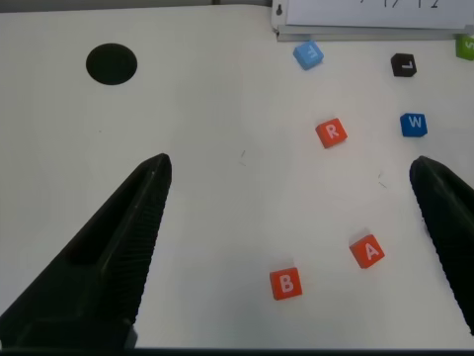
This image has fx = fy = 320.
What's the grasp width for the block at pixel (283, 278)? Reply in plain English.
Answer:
The span of the block at pixel (283, 278) from edge to edge is 3.1cm.
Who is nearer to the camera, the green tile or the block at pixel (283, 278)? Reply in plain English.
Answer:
Looking at the green tile and the block at pixel (283, 278), the camera sits closer to the block.
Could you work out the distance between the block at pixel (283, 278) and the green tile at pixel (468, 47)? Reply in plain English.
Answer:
The vector from the block at pixel (283, 278) to the green tile at pixel (468, 47) has a length of 45.7cm.
